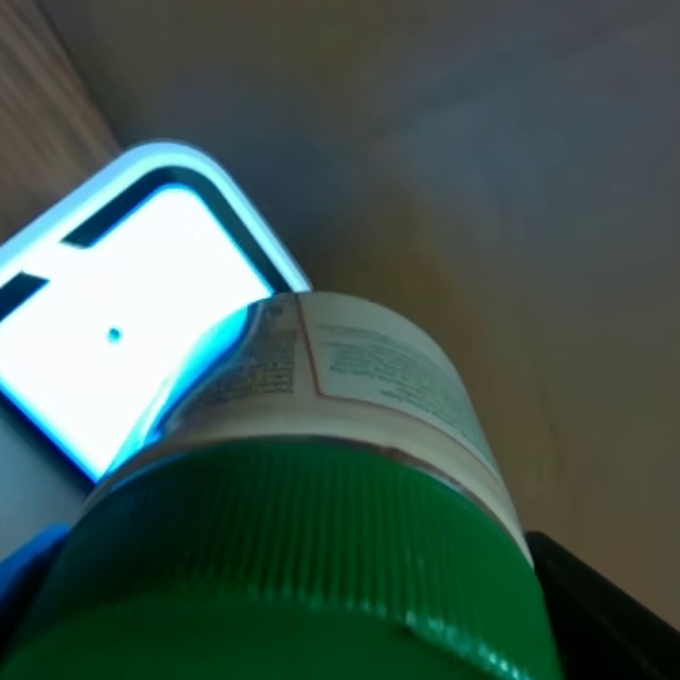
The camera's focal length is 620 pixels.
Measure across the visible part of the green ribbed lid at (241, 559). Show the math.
Real size ~ 5.6 cm
Endpoints: (57, 559), (524, 559)
Apparent size = 524 - 57 = 467 px
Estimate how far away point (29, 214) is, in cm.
23.1
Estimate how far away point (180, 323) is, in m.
0.174
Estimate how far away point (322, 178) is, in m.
0.222
